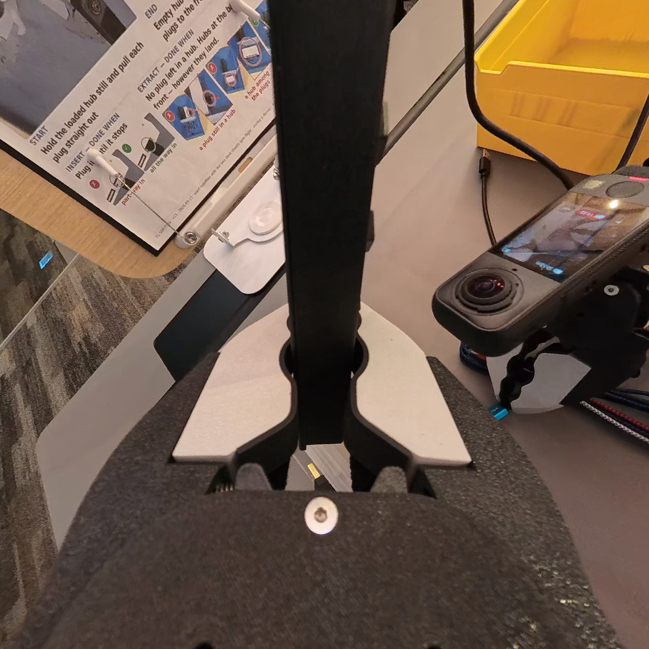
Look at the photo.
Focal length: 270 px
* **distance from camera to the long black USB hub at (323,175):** 0.06 m
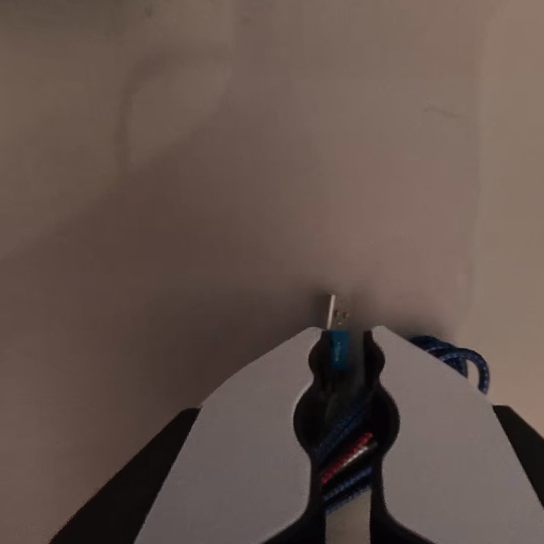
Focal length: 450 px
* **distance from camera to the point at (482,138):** 0.17 m
